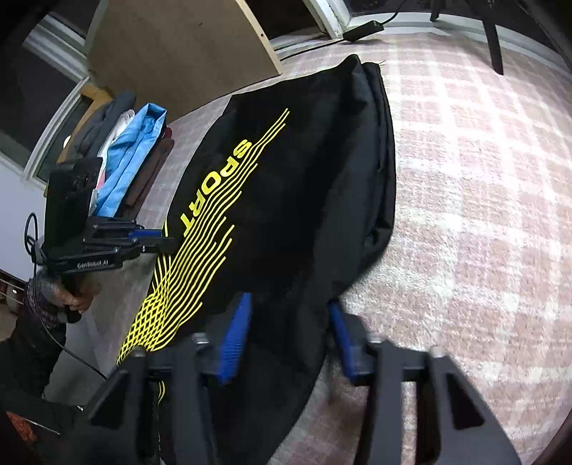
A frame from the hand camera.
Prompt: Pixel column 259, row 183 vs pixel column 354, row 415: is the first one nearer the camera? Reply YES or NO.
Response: NO

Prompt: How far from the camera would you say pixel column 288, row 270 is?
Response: Close to 0.134 metres.

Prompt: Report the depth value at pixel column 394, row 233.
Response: About 0.123 metres from the camera.

